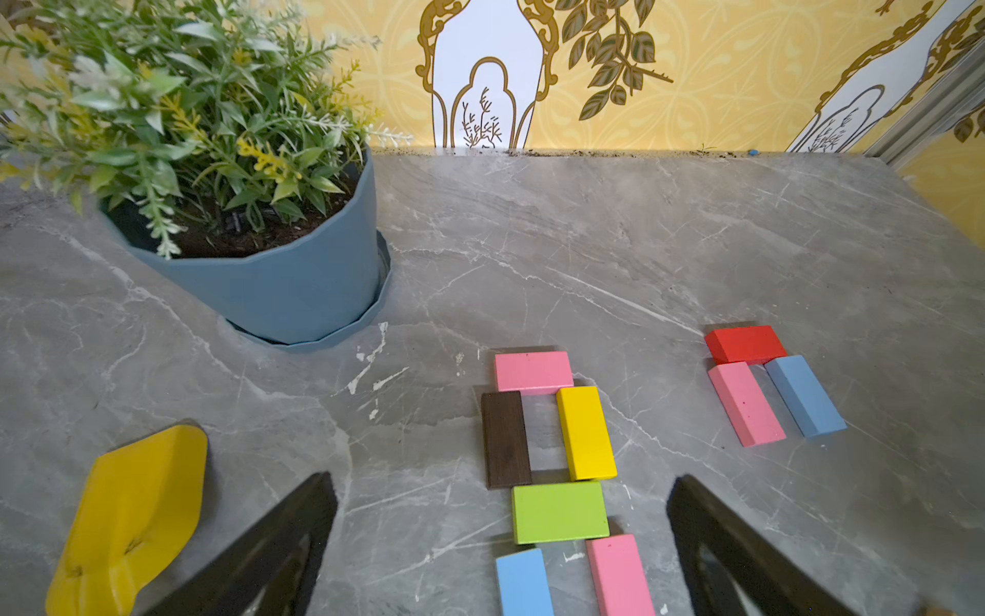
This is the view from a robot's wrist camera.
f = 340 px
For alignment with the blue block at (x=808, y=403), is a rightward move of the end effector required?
yes
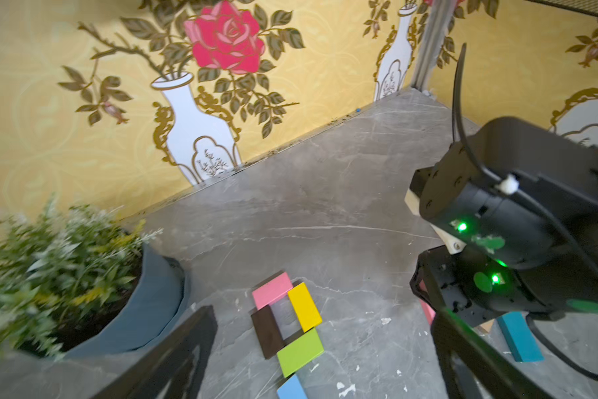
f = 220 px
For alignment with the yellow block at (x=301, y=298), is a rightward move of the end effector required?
no
